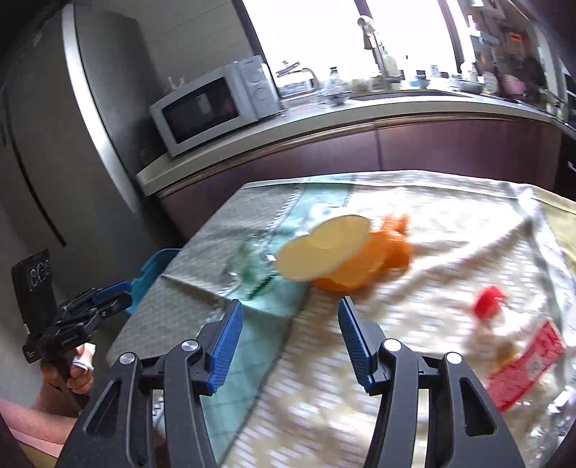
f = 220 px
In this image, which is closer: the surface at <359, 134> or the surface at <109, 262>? the surface at <359, 134>
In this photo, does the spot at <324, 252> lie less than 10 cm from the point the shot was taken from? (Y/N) N
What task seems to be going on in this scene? Handling objects on a table with grippers
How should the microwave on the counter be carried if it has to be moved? Unplug it first and support it from underneath with both hands.
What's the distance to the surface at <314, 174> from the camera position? 63.5 cm
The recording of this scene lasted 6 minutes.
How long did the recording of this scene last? It lasted 6 minutes.
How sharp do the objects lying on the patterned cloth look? They look blurry, as if smeared by motion.
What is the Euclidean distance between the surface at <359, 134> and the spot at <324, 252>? 54.0 cm
